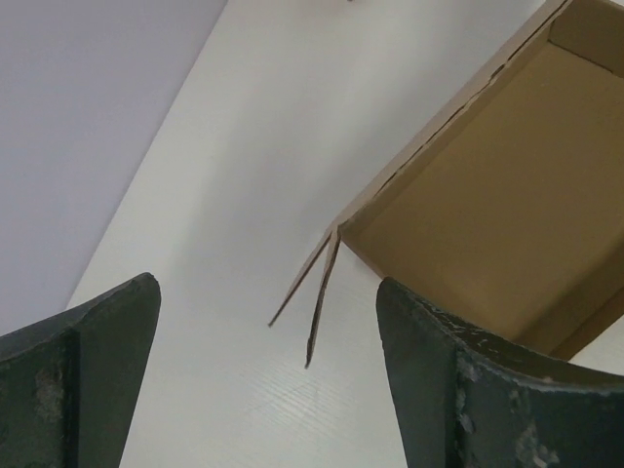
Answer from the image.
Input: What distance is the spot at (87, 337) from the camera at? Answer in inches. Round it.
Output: The spot at (87, 337) is at a depth of 4in.
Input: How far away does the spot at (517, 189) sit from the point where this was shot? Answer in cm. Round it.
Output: The distance between the lens and the spot at (517, 189) is 36cm.
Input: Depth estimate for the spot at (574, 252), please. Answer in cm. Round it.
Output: The spot at (574, 252) lies at roughly 34cm from the camera.
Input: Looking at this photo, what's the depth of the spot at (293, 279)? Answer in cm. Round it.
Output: The estimated depth of the spot at (293, 279) from the camera is 41cm.
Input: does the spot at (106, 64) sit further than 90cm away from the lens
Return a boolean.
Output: false
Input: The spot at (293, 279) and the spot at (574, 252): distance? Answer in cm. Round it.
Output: As the crow flies, the spot at (293, 279) to the spot at (574, 252) is 23cm.
